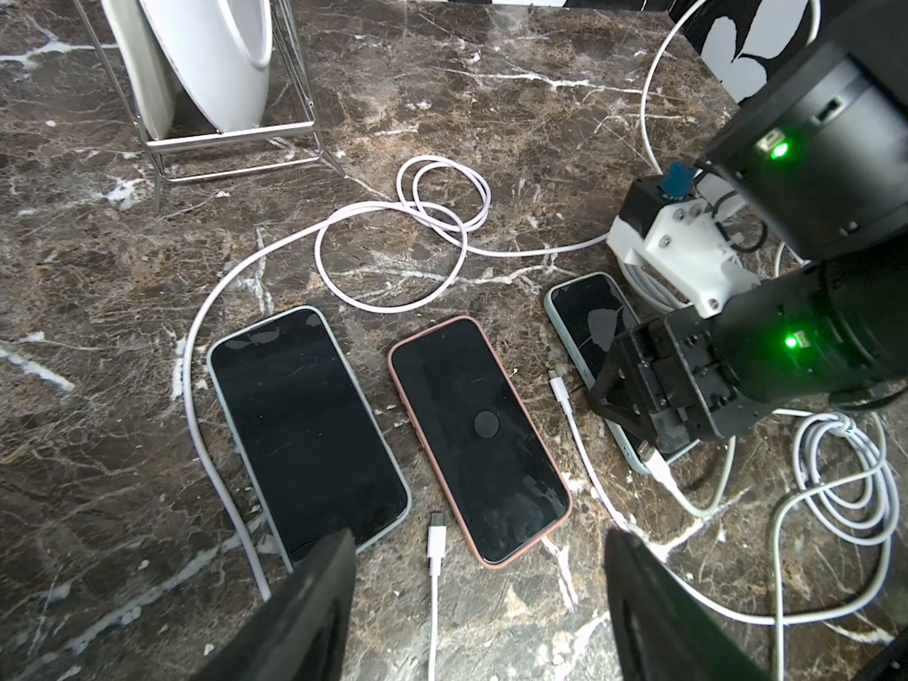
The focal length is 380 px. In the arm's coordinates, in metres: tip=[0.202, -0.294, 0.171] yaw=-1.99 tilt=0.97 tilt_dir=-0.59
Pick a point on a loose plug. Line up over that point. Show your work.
Loose plug: at (437, 533)
Going straight down, the gripper lands at: (415, 546)
Offset right in the image: about 0.012 m
Offset up in the image: about 0.007 m
Image right, in the arm's axes = (cos(yaw), sin(yaw)) = (cos(-1.99), sin(-1.99)) = (-0.407, -0.913)
Image up, in the arm's axes = (-sin(yaw), cos(yaw)) = (0.913, -0.407)
Move = offset right * image right + offset up * image up = 0.012 * (-0.407, -0.913) + 0.007 * (0.913, -0.407) = (0.002, -0.014) m
Goal = tip + move = (0.202, -0.294) + (0.002, -0.014) = (0.204, -0.308) m
Length of the move = sqrt(0.002^2 + (-0.014)^2) = 0.014 m
Lined up to begin with (within 0.02 m)? 0.014 < 0.02, so yes
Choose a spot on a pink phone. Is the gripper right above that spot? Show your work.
Pink phone: at (476, 440)
Going straight down, the gripper lands at: (415, 546)
Offset right in the image: about 0.036 m
Offset up in the image: about 0.060 m
Image right, in the arm's axes = (cos(yaw), sin(yaw)) = (cos(-1.99), sin(-1.99)) = (-0.407, -0.913)
Image up, in the arm's axes = (-sin(yaw), cos(yaw)) = (0.913, -0.407)
Move = offset right * image right + offset up * image up = 0.036 * (-0.407, -0.913) + 0.060 * (0.913, -0.407) = (0.040, -0.057) m
Goal = tip + move = (0.202, -0.294) + (0.040, -0.057) = (0.242, -0.351) m
Length of the move = sqrt(0.040^2 + (-0.057)^2) = 0.070 m
Lined up (within 0.02 m)? 0.070 >= 0.02, so no
